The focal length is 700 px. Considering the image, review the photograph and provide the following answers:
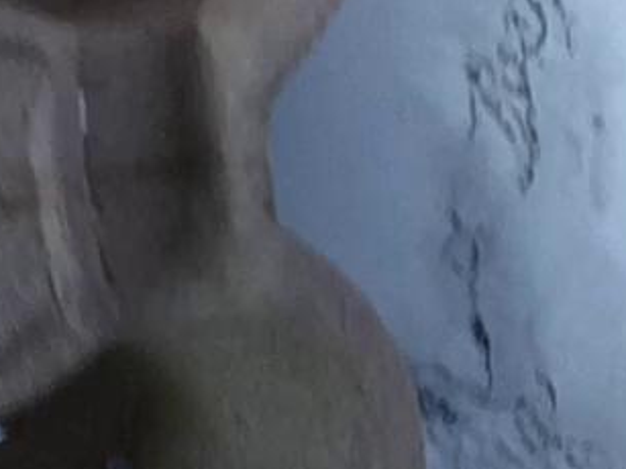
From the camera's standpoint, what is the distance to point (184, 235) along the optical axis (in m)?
0.098

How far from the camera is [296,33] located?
0.099 metres

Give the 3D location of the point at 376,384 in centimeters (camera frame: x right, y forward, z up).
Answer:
(0.9, 10.3, -2.2)

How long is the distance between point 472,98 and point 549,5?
0.067 feet

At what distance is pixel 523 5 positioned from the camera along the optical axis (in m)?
0.103

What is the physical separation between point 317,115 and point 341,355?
3.6 centimetres

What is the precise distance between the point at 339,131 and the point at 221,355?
0.037 m

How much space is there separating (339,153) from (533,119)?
1.22 inches

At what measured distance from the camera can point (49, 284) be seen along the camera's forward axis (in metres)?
0.095

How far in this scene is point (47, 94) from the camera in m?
0.092

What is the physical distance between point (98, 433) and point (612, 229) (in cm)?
8.9

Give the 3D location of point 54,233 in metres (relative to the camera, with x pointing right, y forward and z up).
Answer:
(-0.036, 0.094, 0.001)

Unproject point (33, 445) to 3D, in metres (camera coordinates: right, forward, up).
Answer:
(-0.044, 0.100, -0.032)

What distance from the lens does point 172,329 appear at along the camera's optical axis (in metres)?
0.100

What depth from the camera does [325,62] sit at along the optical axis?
0.337 ft

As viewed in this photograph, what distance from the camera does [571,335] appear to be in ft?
0.366

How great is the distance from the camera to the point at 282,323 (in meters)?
0.099

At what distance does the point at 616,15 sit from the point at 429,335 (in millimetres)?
61
